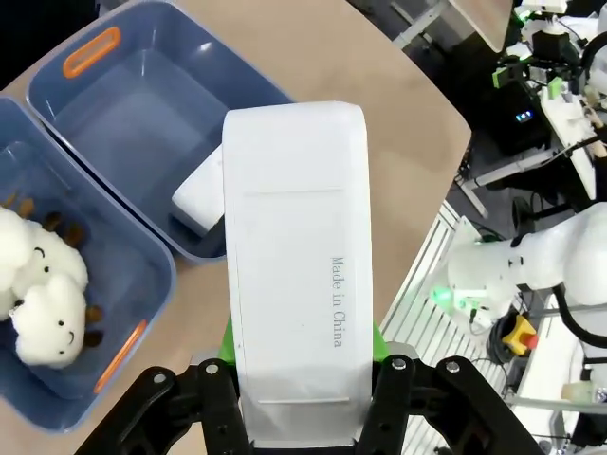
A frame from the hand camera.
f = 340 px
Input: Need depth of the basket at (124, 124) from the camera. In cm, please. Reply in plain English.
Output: Roughly 35.2cm from the viewpoint.
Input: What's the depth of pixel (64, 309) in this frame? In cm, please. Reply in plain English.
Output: Pixel (64, 309) sits about 23.6cm away.
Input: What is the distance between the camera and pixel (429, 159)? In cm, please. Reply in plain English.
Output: 56.8cm or so.
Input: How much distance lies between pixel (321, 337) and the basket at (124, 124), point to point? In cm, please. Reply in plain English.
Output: It's about 36.5cm.
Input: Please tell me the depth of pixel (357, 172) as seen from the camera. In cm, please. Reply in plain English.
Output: Roughly 10.1cm from the viewpoint.
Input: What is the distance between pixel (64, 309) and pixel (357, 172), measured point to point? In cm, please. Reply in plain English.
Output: I get 26.9cm.
